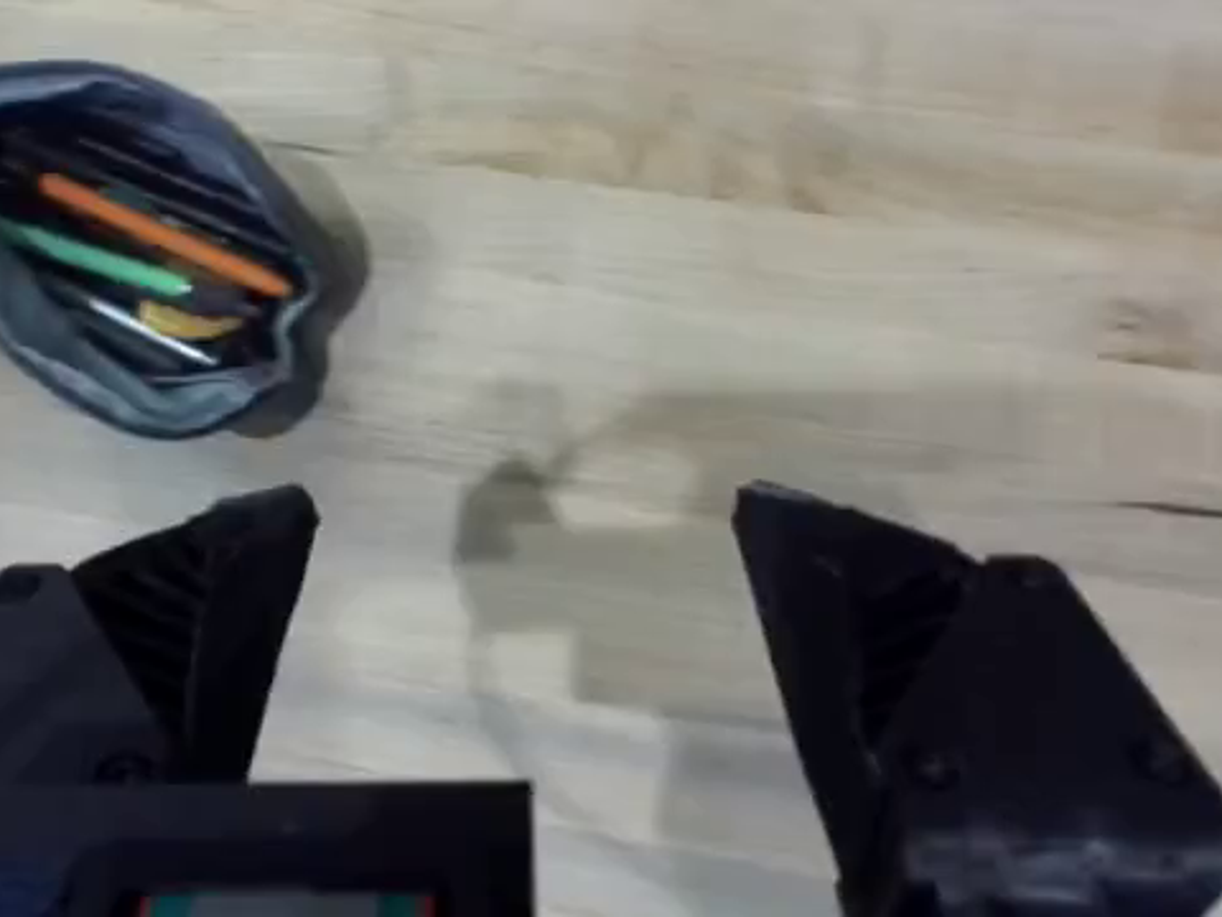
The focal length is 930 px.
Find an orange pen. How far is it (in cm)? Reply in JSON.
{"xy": [243, 271], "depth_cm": 38.7}
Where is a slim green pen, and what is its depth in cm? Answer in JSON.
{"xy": [75, 253], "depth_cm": 39.1}
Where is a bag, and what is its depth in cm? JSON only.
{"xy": [164, 406], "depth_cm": 36.0}
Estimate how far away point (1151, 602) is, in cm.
38.7
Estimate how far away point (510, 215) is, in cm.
41.4
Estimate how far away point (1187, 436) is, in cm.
38.7
